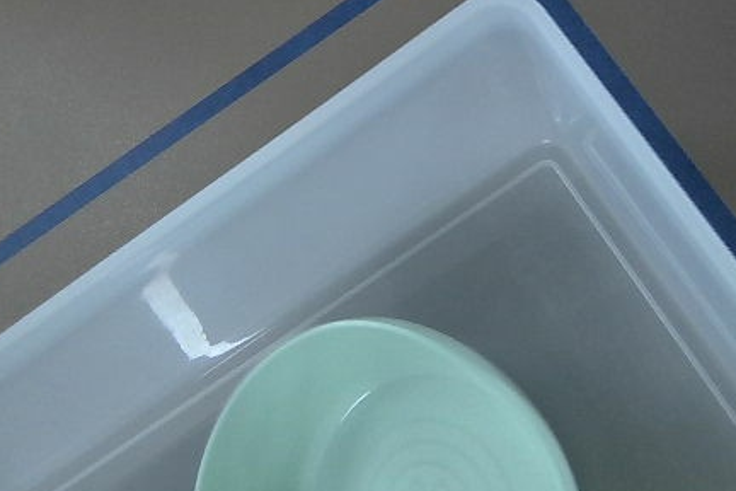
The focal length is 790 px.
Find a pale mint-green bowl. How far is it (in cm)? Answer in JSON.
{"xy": [368, 423], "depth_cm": 27.1}
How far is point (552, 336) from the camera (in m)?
0.27
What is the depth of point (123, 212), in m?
0.33
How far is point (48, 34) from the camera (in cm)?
37.2
